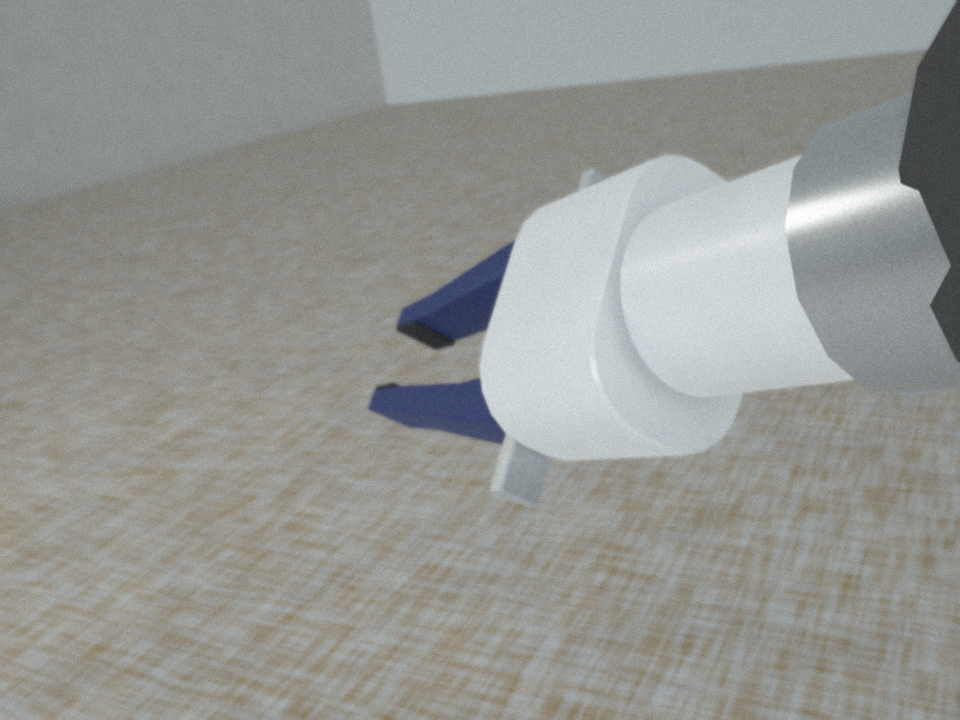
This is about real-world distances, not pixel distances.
<question>How distant is pixel <235, 1> from pixel <936, 251>?</question>
<answer>About 187.7 inches.</answer>
<question>Of pixel <235, 1> and pixel <304, 445>, which one is farther from the camera?</question>
<answer>Pixel <235, 1>.</answer>
<question>Estimate depth: pixel <251, 355>.</question>
<answer>About 55.1 inches.</answer>
<question>Please tell me the depth of pixel <624, 394> as seen from the camera.</question>
<answer>About 8.6 inches.</answer>
<question>Which of these two is further from the camera: pixel <537, 304>, pixel <850, 302>?</question>
<answer>Pixel <537, 304>.</answer>
<question>How far away from the viewer does pixel <936, 251> sit?</question>
<answer>About 5.9 inches.</answer>
